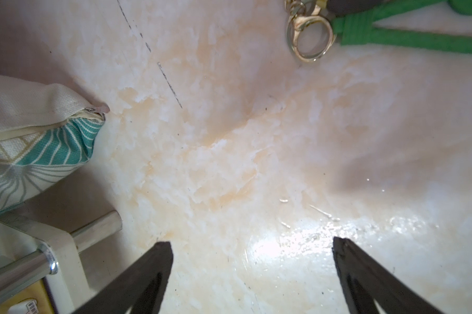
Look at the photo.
Prompt: In the robot's wrist image, does the tool tip move up or down to aim at the green strap seen at (358, 29)? Tell me briefly.
Response: Move up in the image.

Prompt: How much does the wrist need to advance for the fingertips to be even with the green strap seen at (358, 29)? No need to be exact. Tell me briefly.
Response: 5 cm in the pointing direction.

Prompt: Operator question: is the green strap seen at (358, 29) on the right of the gripper? Write 1 for yes and 0 for no.
Response: 1

